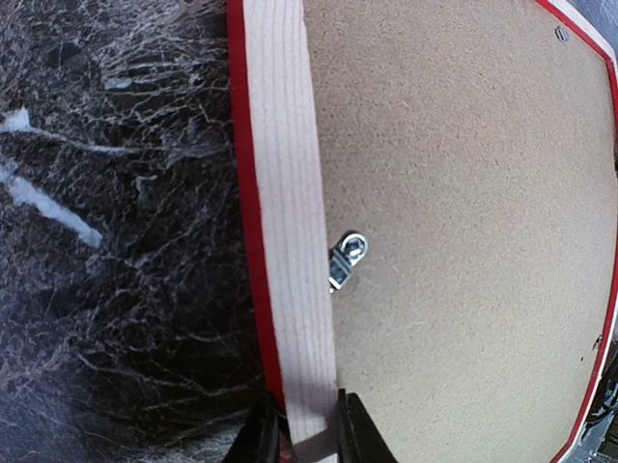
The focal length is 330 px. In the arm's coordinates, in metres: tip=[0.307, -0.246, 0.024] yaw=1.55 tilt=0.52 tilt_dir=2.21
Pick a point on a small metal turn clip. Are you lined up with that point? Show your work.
Small metal turn clip: pixel (348, 258)
Where the gripper would land: (308, 408)
Offset right in the image ≈ 0.013 m
Offset up in the image ≈ 0.046 m
Image right, in the arm's axes = (cos(yaw), sin(yaw)) = (cos(1.55), sin(1.55)) = (0.021, 1.000)
Image up, in the arm's axes = (-sin(yaw), cos(yaw)) = (-1.000, 0.021)
Move = offset right · image right + offset up · image up = 0.013 · (0.021, 1.000) + 0.046 · (-1.000, 0.021) = (-0.046, 0.014) m
New position = tip + move = (0.307, -0.246) + (-0.046, 0.014) = (0.261, -0.232) m
Length of the move = √((-0.046)² + 0.014²) = 0.048 m
Lined up (within 0.02 m)? 0.048 ≥ 0.02, so no
